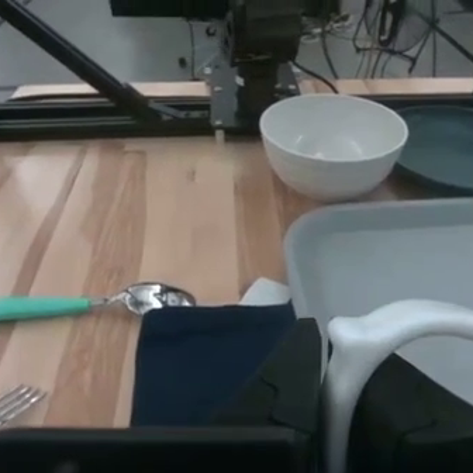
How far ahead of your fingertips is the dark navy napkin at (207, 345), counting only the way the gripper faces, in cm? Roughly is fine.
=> Approximately 19 centimetres
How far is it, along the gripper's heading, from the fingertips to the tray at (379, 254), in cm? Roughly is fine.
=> Approximately 31 centimetres
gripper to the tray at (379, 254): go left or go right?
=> Right
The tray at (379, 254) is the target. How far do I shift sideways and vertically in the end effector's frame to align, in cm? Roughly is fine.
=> Right by 8 centimetres, down by 9 centimetres
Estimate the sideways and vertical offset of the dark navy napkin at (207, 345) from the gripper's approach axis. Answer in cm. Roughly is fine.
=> Left by 6 centimetres, down by 12 centimetres
